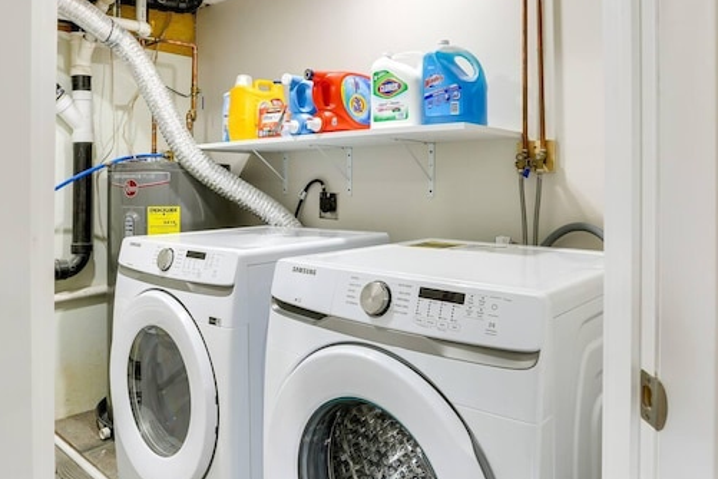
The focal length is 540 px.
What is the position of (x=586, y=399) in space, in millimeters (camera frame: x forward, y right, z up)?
(1129, 460, -324)

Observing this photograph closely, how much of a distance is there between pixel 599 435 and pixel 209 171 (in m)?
1.92

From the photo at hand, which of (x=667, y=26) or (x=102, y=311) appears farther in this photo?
(x=102, y=311)

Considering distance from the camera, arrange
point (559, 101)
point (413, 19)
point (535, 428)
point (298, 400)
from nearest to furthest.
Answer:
1. point (535, 428)
2. point (298, 400)
3. point (559, 101)
4. point (413, 19)

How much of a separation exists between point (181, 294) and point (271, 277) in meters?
0.30

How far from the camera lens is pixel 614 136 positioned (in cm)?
70

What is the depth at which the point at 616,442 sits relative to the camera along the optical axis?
73cm

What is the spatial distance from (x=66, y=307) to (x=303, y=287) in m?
2.00

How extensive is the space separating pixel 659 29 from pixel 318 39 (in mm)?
2093

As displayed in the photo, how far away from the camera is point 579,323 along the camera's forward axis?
1.12 m

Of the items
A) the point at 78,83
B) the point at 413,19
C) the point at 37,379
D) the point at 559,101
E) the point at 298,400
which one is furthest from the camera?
the point at 78,83

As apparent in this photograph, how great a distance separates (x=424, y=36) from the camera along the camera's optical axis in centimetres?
218

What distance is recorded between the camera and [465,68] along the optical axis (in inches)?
75.0

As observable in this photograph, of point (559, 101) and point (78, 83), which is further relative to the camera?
point (78, 83)

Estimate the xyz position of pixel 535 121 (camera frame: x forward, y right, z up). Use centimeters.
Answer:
(191, 60, 41)

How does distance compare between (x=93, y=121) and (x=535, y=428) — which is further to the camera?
(x=93, y=121)

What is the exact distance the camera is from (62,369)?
278 cm

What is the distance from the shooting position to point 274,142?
2230 millimetres

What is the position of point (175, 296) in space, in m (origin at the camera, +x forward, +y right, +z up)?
(1.70, -0.59, -0.18)

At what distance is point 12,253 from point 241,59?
2564 mm

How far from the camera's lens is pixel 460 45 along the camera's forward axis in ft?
6.82

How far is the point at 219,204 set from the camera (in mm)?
2746

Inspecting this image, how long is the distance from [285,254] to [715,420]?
1.27 meters
